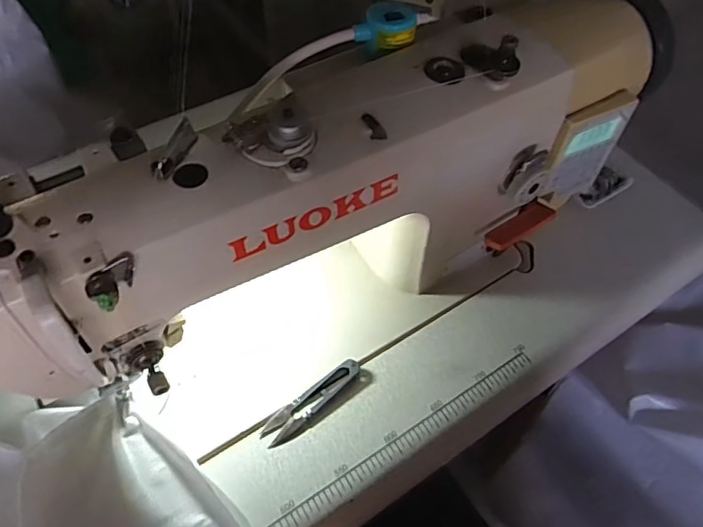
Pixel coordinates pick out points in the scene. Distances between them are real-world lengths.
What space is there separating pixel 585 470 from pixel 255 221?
596 millimetres

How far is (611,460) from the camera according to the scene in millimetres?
673

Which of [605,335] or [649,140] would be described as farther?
[649,140]

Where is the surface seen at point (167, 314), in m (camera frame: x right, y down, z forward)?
(-0.121, 0.034, 0.353)

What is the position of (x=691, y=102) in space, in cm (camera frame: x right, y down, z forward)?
(58.8, -27.9, 92.3)

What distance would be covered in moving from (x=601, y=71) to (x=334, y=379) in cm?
37.1

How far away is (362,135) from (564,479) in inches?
23.28

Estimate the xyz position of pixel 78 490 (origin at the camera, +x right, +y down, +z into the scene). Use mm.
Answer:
(-217, 181, 427)

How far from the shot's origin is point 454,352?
51.7 centimetres

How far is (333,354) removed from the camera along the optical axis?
0.51 metres

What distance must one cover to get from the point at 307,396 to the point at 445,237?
0.19 meters

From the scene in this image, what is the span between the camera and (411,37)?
432 mm

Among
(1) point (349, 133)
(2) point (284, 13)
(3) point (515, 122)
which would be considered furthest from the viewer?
(2) point (284, 13)

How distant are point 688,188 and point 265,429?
1.06 metres

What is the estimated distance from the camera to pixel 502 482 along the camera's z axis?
767 mm

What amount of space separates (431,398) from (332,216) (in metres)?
0.21

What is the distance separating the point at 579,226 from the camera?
60.9cm

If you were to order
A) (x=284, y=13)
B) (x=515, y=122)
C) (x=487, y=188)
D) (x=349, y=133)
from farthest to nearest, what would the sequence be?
(x=284, y=13)
(x=487, y=188)
(x=515, y=122)
(x=349, y=133)

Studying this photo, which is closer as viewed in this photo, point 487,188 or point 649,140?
point 487,188

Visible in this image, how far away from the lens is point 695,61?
0.84m

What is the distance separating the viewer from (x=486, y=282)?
56.1 cm

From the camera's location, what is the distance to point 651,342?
0.75 meters

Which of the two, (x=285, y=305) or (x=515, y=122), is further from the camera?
(x=285, y=305)
